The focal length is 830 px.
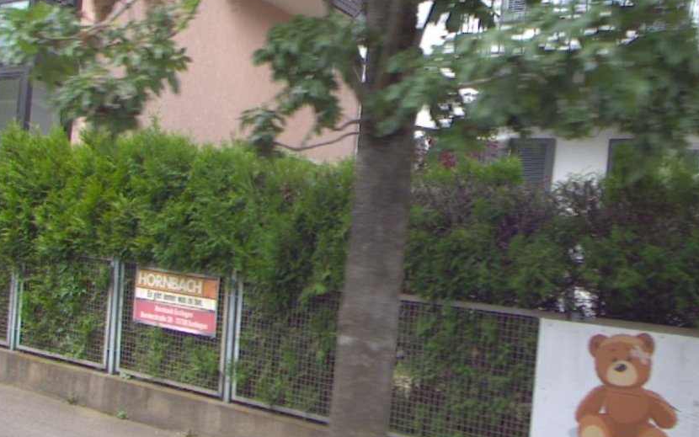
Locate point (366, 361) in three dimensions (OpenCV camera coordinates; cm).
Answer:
(6, 47, 279)

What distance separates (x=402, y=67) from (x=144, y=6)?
2.43 ft

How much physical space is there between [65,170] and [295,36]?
6193 mm

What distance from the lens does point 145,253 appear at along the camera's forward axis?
728cm

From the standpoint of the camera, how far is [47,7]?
2.27 meters

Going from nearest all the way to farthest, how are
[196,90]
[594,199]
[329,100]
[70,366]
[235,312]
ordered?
1. [329,100]
2. [594,199]
3. [235,312]
4. [70,366]
5. [196,90]

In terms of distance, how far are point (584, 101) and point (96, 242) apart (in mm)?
6292

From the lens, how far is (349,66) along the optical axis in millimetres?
2437

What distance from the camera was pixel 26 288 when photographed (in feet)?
27.4

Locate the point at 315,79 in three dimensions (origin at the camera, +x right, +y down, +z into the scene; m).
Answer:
(-0.10, -0.39, 2.48)

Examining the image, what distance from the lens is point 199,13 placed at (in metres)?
2.34

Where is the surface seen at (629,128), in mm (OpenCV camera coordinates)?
(858, -262, 2569)

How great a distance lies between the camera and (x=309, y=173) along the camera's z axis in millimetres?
6741

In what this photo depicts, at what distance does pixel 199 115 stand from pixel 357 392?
15.3m

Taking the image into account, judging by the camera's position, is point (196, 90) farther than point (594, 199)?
Yes

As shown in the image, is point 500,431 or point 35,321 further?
point 35,321

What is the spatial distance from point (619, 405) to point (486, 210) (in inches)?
59.2

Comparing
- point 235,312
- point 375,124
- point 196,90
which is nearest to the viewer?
point 375,124

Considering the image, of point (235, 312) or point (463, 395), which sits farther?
point (235, 312)

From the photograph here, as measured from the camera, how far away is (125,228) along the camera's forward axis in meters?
7.42

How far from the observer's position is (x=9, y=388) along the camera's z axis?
810 centimetres

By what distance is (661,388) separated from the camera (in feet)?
16.0

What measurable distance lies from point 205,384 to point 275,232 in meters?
1.58
